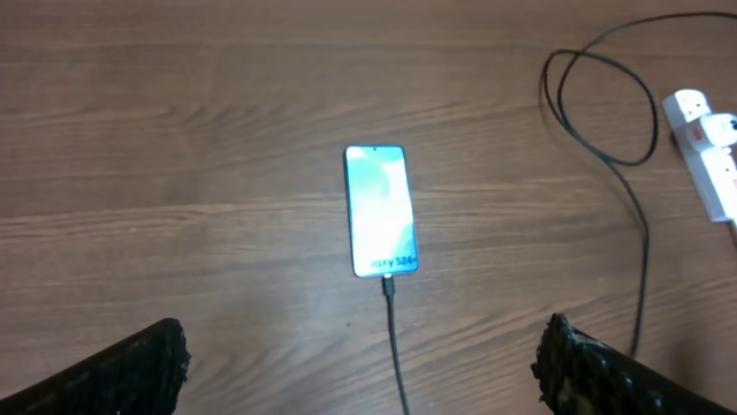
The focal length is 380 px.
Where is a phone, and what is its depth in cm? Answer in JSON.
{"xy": [377, 183], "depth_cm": 45.0}
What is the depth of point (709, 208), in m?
0.546
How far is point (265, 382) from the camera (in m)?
0.374
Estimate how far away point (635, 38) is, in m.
0.630
